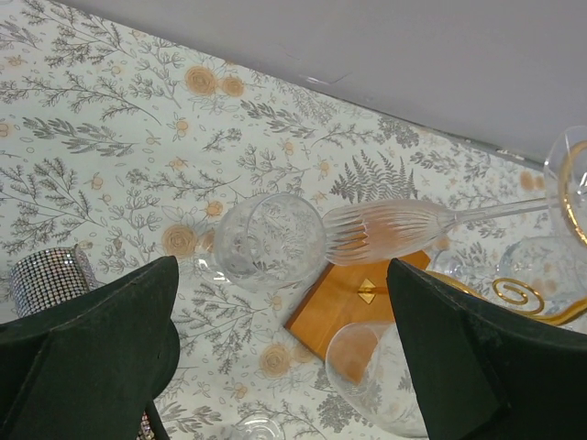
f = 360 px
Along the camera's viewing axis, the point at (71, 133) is 38.1 cm out.
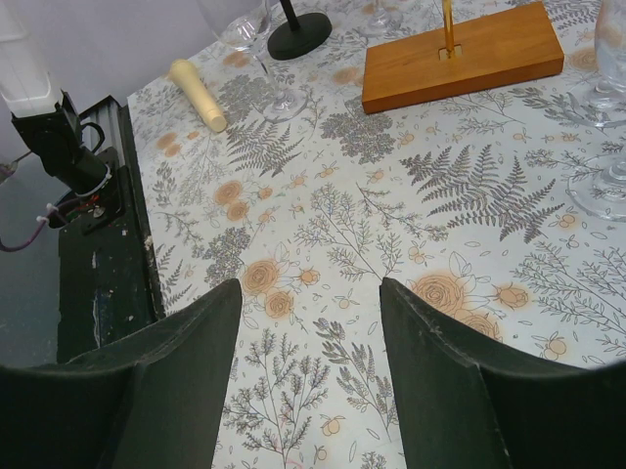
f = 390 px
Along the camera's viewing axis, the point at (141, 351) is 7.9 cm out.
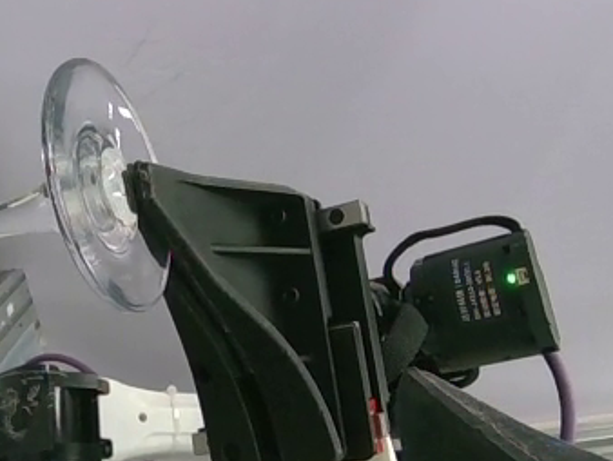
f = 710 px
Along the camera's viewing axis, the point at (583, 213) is 74.9 cm out.
